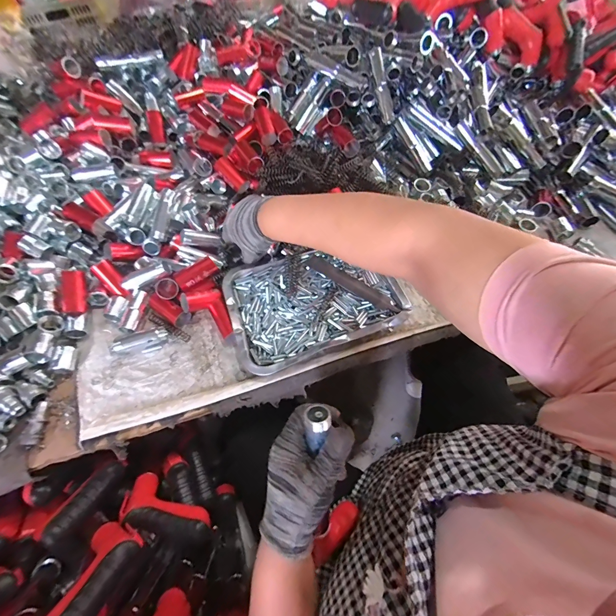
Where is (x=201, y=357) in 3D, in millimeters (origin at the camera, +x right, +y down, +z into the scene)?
(-155, 72, 458)

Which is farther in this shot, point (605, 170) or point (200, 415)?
point (605, 170)

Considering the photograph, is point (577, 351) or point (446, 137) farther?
point (446, 137)

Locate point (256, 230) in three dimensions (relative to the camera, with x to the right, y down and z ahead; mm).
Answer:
(-72, -107, 433)

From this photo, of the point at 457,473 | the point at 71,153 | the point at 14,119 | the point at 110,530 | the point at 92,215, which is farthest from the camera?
the point at 14,119

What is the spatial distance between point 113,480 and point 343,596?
1.191ft

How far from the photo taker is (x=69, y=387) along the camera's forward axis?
0.44 meters

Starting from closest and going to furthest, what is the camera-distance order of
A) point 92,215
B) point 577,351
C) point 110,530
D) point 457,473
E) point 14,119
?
1. point 577,351
2. point 457,473
3. point 110,530
4. point 92,215
5. point 14,119

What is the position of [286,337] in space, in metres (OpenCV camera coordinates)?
(-0.031, 0.042, 0.459)

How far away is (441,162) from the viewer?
618 mm

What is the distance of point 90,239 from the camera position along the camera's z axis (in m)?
0.50

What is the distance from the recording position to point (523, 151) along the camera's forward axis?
0.59 metres

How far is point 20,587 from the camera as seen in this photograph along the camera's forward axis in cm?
37.5

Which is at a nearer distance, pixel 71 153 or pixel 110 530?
pixel 110 530

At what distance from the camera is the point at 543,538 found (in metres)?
0.18

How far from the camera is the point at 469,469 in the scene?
240 mm

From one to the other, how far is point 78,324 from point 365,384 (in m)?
0.83

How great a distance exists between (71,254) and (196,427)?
1.110 feet

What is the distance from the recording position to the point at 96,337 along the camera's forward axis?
1.538ft

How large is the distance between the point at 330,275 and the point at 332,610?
38.4cm

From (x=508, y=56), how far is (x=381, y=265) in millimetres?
741

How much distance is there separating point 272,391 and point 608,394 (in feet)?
1.19

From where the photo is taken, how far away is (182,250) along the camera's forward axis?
494 millimetres
